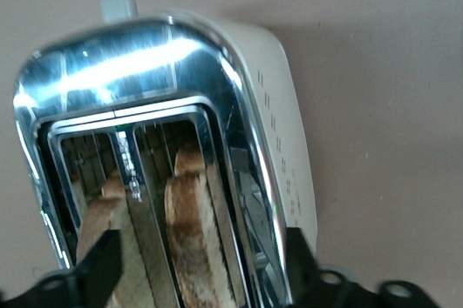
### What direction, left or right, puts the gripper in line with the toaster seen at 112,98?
Left

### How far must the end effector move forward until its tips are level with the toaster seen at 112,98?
0.019 meters

